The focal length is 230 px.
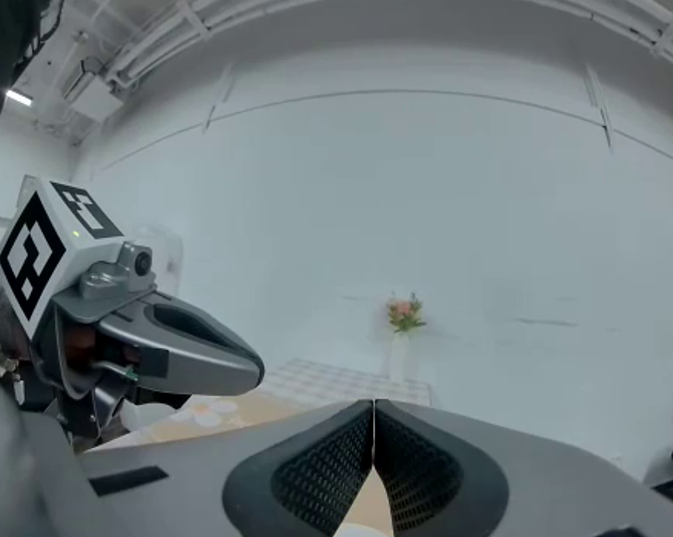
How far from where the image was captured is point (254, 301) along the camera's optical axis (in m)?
1.142

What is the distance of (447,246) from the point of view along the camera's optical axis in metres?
0.861

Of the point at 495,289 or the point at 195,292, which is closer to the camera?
the point at 495,289

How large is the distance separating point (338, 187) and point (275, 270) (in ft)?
1.587

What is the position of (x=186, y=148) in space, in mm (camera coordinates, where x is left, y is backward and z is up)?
(1096, -1491, 853)

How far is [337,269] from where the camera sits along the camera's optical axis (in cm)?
101.1

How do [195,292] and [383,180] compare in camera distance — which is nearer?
[383,180]

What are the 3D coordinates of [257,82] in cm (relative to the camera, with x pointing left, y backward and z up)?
(58.4, -135.9, 125.4)

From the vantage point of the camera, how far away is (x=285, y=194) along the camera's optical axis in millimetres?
1142

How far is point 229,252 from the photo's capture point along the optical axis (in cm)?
122.4

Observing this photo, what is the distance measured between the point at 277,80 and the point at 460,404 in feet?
6.751

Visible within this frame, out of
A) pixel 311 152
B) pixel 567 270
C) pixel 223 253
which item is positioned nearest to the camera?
pixel 567 270

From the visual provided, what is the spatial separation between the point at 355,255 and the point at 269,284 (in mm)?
442

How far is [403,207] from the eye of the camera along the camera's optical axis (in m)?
0.938

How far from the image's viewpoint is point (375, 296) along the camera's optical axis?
0.943m

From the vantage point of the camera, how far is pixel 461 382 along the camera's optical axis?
78.4cm

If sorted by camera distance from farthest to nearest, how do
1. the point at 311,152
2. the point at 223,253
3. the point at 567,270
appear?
the point at 223,253, the point at 311,152, the point at 567,270

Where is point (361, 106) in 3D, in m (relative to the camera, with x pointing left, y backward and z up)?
(-0.099, -1.061, 0.830)

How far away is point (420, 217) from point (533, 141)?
26.76 inches

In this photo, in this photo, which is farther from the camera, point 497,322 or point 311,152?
point 311,152

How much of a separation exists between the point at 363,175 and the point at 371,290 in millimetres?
519

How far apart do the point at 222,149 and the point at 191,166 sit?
0.921 feet

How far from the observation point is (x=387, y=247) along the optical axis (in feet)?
3.099
